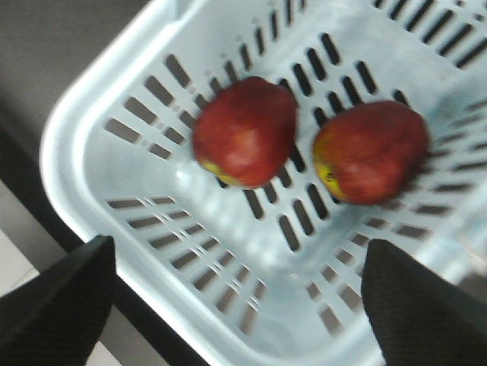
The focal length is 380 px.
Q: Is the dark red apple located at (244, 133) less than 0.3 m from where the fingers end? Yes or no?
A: yes
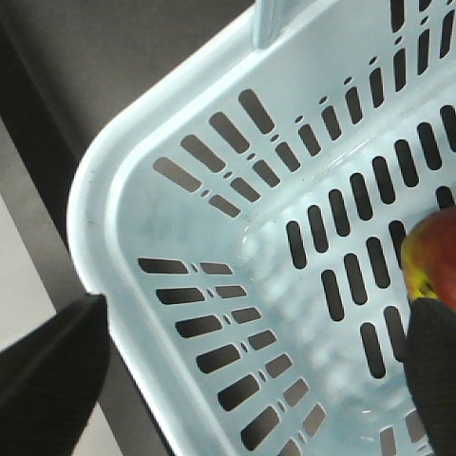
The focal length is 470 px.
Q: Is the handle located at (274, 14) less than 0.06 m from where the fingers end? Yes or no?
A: no
